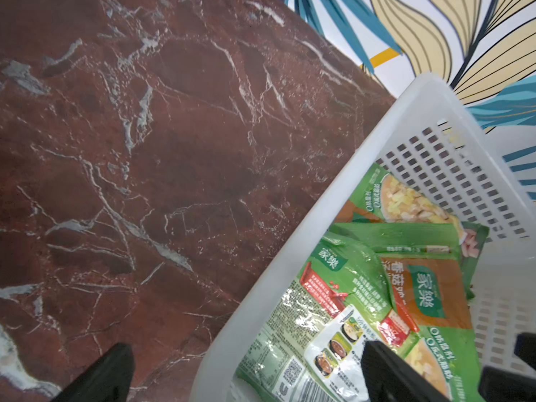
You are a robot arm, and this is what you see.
Which way should a virtual pan shift the view, right or left, so that the green packet at x=417, y=250 drifts toward the edge? left
Would lifting the white basket at x=427, y=139 straight up in the picture leave it on the right side of the image? yes
